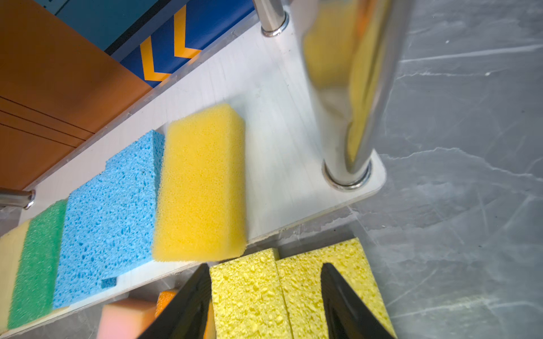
Question: After a 10cm push forward along its pointing axis, is the end effector still shy of the pink sponge near <129, 314>?
Answer: no

Question: After a 2.2cm push forward along its pointing axis, is the end effector still shy of the bright yellow sponge near <200, 214>?
Answer: yes

Question: Which side of the fingers is the pink sponge near <129, 314> on, and how far over? In centimeters, please.
Answer: left: 15.0cm

Question: Estimate the left/right move needed to align the gripper with the bright yellow sponge near <200, 214>. In centimeters, please.
Answer: left: 4.5cm

Question: Looking at the wrist feed, should the fingers be moved up or down to point at the pink sponge near <129, 314>?
Answer: down

